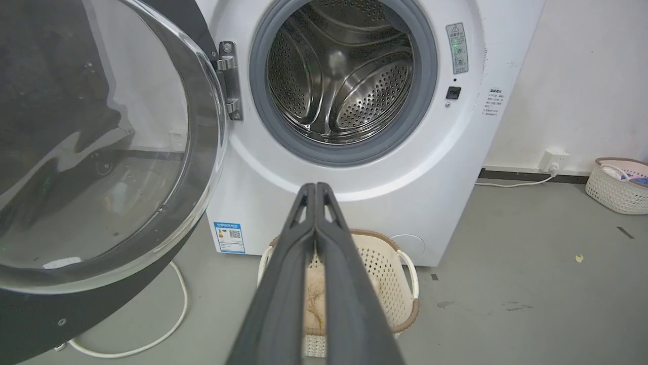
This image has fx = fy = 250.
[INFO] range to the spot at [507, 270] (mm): 701
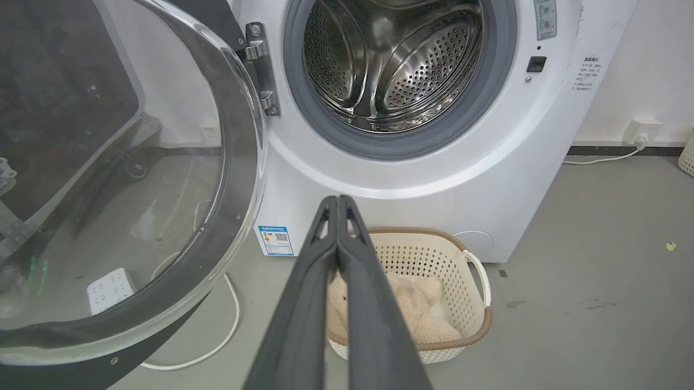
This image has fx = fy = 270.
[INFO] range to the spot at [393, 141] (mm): 489
